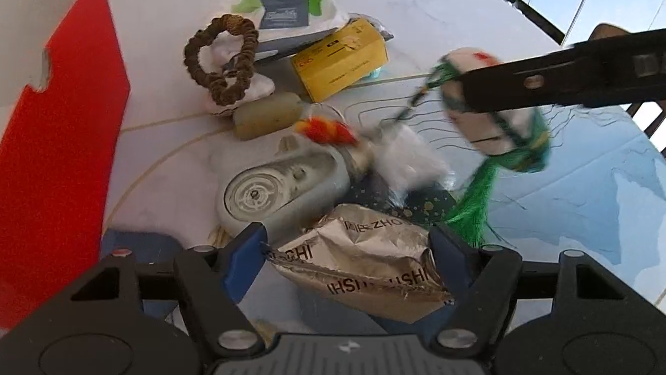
Check whether the yellow carton at pixel (353, 51) measures more than 20 millimeters from side to side. (yes/no)
yes
What's the overall length of the yellow carton at pixel (353, 51)? Report lengths in mm.
71 millimeters
What's the distance to the yellow carton at pixel (353, 51) from the camera position? Report lengths in mm.
279 millimeters
